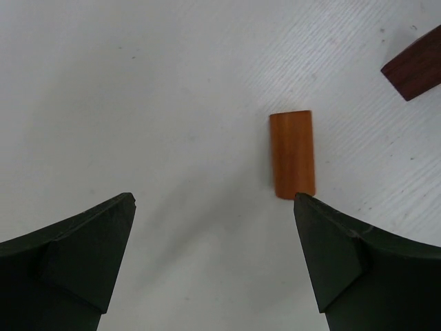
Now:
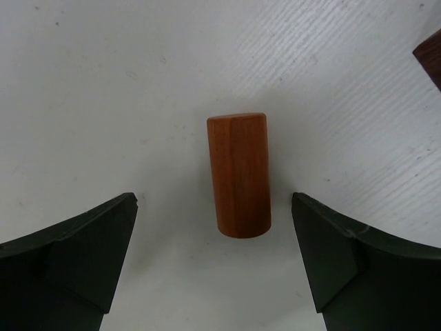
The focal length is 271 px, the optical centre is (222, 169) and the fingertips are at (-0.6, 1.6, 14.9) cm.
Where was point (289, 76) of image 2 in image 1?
[297, 88]
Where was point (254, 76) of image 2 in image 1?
[273, 89]
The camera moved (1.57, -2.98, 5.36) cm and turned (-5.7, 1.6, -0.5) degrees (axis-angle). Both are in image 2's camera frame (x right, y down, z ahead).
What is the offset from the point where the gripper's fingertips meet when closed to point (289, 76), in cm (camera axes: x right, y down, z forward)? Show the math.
In image 1: (297, 88)
Lens distortion: small
Corrected for the turn = (297, 88) rotated by (5.7, -1.6, 0.5) degrees = (292, 59)
Shift in y = 59 - 76 = -17 px
Pixels from centre = 59 - 169 = -110 px
Depth = (focal length · move down - pixels from centre · move ahead) / shift = (271 · (-2.98) - (-110) · 5.36) / (-17) = (-807.58 - (-589.6)) / (-17) = -217.98 / (-17) = 12.8 cm
Right of the camera = (x - centre x) · depth / focal length = (289 - 222) · 12.8 / 271 = 3.2 cm
Down from the camera = (y - centre y) · depth / focal length = (76 - 169) · 12.8 / 271 = -4.4 cm
Offset = (right, down, depth) - fingertips = (3.2, -4.4, 12.8) - (-0.6, 1.6, 14.9) = (3.8, -6.0, -2.1) cm
Is that point where the fingertips would close? no
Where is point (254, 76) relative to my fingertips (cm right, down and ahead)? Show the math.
In image 1: (273, 89)
Lens distortion: small
Corrected for the turn = (273, 89) rotated by (5.7, -1.6, 0.5) degrees = (268, 60)
Shift in y = 60 - 76 = -16 px
Pixels from centre = 60 - 169 = -109 px
Depth = (focal length · move down - pixels from centre · move ahead) / shift = (271 · (-2.98) - (-109) · 5.36) / (-16) = (-807.58 - (-584.24)) / (-16) = -223.34 / (-16) = 14.0 cm
Right of the camera = (x - centre x) · depth / focal length = (254 - 222) · 14.0 / 271 = 1.7 cm
Down from the camera = (y - centre y) · depth / focal length = (76 - 169) · 14.0 / 271 = -4.8 cm
Offset = (right, down, depth) - fingertips = (1.7, -4.8, 14.0) - (-0.6, 1.6, 14.9) = (2.3, -6.4, -0.9) cm
Is that point where the fingertips would close? no
